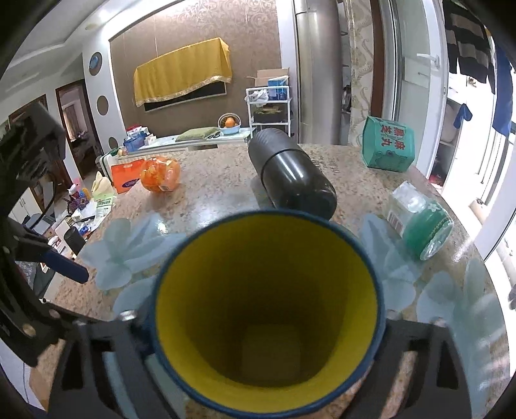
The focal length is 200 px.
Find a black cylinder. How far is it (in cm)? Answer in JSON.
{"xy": [292, 182], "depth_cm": 20.3}
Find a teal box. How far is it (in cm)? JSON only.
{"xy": [387, 141], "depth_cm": 28.0}
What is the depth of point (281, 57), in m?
1.30
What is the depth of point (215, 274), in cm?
9.1
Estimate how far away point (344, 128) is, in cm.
138.7
